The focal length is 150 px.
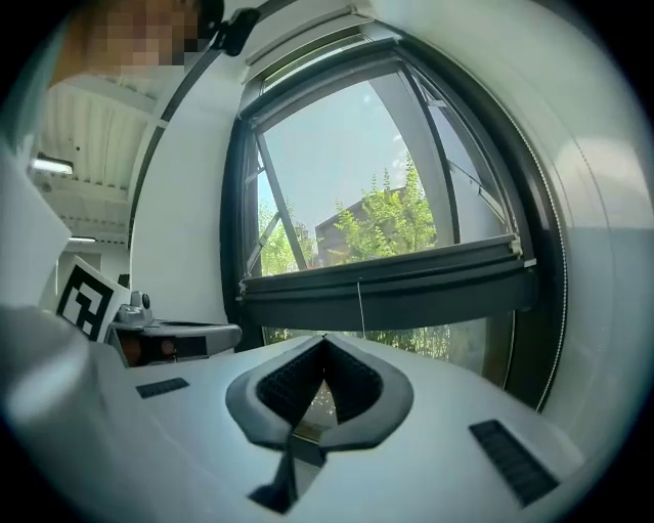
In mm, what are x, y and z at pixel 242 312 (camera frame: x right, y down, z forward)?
(-249, 152, 413)

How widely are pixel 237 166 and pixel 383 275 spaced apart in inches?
22.86

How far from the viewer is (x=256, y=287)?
0.402m

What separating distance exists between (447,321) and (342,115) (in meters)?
0.709

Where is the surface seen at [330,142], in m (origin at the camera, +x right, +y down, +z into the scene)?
(0.013, -0.443, 0.495)

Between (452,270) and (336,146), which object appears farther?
(336,146)

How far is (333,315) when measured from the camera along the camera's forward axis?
1.031ft

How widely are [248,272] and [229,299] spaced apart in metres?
0.096

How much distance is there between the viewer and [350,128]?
0.454m

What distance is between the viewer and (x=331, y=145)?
1.629ft

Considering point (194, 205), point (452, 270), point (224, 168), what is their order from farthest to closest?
point (224, 168) → point (194, 205) → point (452, 270)

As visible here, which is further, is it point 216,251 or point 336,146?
point 336,146

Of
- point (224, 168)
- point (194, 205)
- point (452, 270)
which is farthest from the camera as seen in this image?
point (224, 168)

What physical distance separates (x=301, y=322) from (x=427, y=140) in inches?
26.80

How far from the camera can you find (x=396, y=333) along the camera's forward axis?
13.93 inches

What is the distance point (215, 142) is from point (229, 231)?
1.139 ft

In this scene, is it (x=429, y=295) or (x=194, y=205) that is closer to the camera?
(x=429, y=295)

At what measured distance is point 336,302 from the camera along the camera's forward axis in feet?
1.018

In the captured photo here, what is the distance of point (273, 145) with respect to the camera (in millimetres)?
574

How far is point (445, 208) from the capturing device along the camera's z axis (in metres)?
0.437

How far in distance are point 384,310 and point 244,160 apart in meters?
0.655

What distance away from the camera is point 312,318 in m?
0.334

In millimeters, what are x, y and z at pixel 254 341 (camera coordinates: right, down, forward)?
(-233, 258, 443)
